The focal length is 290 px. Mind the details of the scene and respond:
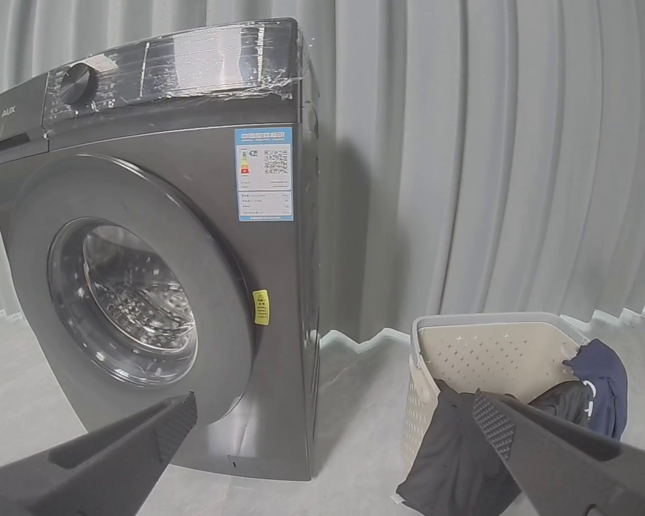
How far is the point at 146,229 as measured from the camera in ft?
1.095

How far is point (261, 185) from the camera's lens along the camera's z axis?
33.6 centimetres

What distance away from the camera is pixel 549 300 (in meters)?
0.999

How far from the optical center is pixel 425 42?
72.8cm

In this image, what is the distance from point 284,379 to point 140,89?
0.450 m

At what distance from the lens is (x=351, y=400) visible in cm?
81.4

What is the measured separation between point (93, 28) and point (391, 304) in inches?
57.56

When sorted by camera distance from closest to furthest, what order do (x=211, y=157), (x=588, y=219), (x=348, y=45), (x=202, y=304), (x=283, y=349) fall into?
1. (x=211, y=157)
2. (x=202, y=304)
3. (x=283, y=349)
4. (x=348, y=45)
5. (x=588, y=219)

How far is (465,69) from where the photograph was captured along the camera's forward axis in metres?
0.729

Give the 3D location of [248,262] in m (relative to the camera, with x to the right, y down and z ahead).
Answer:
(-0.095, 0.006, 0.372)

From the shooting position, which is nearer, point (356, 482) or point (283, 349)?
point (283, 349)

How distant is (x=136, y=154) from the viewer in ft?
1.065

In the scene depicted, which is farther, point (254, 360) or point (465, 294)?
point (465, 294)

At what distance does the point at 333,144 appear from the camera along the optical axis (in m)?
0.860

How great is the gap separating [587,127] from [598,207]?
34.6cm

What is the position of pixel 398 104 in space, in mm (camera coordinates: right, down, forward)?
(228, -461, 804)

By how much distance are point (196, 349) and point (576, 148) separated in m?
1.276

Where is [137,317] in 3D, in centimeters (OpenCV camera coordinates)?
(-37.3, 12.1, 53.4)

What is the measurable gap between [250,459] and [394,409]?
16.78 inches

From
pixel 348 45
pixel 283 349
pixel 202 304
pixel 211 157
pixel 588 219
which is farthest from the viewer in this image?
pixel 588 219

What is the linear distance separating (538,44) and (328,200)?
89.3cm

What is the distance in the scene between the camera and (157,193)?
0.303m
